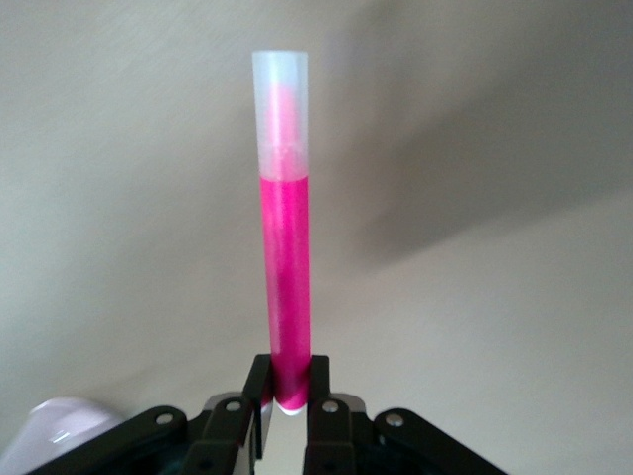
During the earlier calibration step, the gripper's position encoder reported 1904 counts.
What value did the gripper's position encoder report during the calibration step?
1904 counts

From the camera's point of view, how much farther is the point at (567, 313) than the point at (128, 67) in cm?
6.0 centimetres

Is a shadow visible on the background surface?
Yes, it is

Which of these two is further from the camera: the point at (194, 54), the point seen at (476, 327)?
the point seen at (476, 327)

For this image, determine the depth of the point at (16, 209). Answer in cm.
22.8 centimetres

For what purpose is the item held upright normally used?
It is normally used for writing on or highlighting paper.

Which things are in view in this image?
A pink marker, black gripper jaws and a pale, glossy object

